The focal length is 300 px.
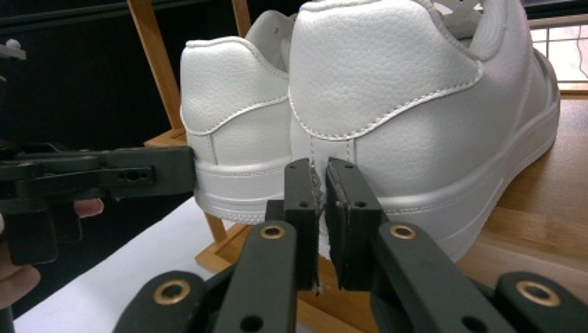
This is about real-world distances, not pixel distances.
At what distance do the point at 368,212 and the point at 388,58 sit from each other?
0.158 feet

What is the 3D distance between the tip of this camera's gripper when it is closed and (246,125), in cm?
7.0

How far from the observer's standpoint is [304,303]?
33.1 centimetres

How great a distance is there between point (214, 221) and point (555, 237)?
38.2 cm

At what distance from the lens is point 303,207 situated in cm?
7.8

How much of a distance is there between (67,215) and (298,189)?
15.3 cm

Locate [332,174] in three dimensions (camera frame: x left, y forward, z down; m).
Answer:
(-0.013, 0.101, 0.003)

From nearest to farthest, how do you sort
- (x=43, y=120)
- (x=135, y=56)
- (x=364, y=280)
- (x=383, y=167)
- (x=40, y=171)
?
(x=364, y=280) → (x=383, y=167) → (x=40, y=171) → (x=43, y=120) → (x=135, y=56)

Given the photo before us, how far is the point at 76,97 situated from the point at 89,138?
0.452 ft

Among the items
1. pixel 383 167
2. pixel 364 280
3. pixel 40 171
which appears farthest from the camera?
pixel 40 171

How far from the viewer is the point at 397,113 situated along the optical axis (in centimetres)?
9.3

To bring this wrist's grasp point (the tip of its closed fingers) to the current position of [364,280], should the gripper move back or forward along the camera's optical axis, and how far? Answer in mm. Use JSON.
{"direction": "back", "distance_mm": 32}

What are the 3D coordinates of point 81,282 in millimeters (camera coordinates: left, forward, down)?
(308, 433, 169)

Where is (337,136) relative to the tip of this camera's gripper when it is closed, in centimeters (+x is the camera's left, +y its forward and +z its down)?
(-0.8, 0.1, -1.8)

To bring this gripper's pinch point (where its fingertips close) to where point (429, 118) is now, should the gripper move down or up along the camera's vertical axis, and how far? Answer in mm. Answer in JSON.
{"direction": "up", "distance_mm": 21}

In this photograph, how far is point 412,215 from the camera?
10.5cm

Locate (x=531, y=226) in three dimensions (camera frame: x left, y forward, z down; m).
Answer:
(-0.112, 0.140, 0.028)

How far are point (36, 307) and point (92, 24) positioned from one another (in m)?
0.917

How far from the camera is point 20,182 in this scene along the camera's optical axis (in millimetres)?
138

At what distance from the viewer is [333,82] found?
0.105 metres

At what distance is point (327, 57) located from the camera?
104 mm

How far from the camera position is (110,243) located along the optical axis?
1.054 m

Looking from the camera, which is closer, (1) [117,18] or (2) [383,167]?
(2) [383,167]

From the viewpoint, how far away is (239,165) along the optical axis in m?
0.173

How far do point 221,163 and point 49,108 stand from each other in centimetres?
107.0

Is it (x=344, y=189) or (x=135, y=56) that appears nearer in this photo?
(x=344, y=189)

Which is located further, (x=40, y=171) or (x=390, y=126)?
(x=40, y=171)
